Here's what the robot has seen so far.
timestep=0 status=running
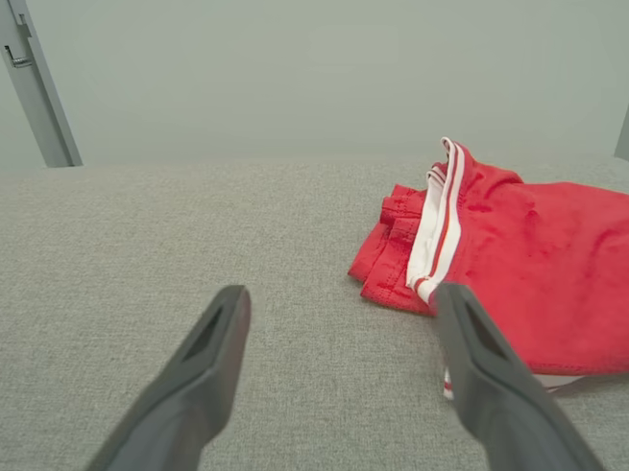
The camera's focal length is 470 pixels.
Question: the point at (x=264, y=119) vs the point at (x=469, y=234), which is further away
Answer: the point at (x=264, y=119)

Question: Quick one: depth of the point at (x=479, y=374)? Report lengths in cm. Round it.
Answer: 8 cm

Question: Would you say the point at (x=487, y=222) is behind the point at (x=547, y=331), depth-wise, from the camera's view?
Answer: yes

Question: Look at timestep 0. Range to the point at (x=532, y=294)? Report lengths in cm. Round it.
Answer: 24 cm

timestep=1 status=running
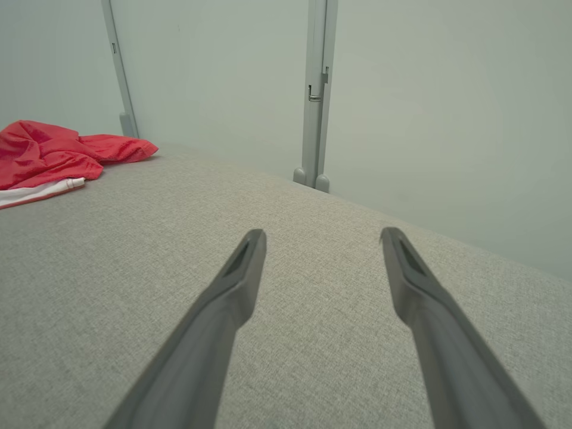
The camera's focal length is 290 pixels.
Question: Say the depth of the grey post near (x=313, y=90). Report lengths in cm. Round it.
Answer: 67 cm

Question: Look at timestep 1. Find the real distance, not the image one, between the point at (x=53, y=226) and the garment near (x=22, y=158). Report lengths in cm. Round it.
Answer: 16 cm

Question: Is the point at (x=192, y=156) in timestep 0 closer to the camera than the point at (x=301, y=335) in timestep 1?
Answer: no

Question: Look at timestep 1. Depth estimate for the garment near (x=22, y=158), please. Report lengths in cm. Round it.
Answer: 40 cm

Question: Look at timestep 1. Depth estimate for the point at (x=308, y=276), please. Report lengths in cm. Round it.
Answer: 24 cm

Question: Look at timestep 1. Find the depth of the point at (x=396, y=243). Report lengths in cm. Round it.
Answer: 9 cm

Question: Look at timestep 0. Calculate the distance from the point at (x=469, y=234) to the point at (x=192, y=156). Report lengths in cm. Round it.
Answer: 65 cm

